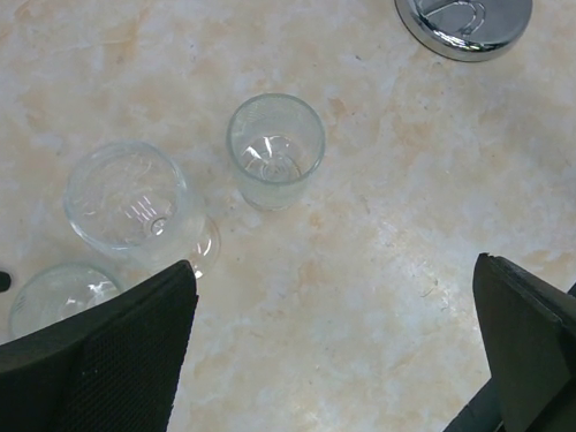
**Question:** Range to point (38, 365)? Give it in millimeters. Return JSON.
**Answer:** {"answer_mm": 76}

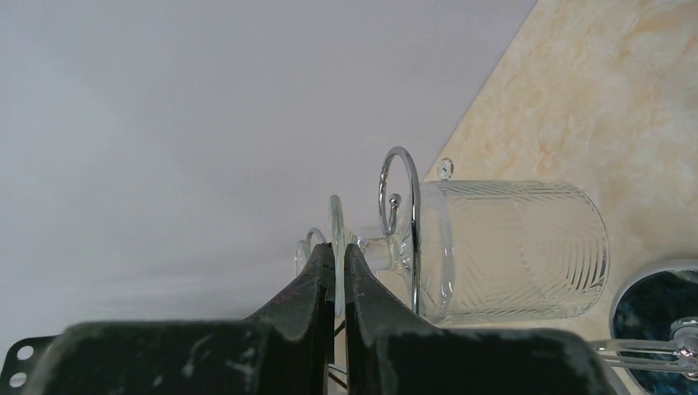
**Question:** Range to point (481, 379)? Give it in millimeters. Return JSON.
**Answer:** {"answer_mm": 31}

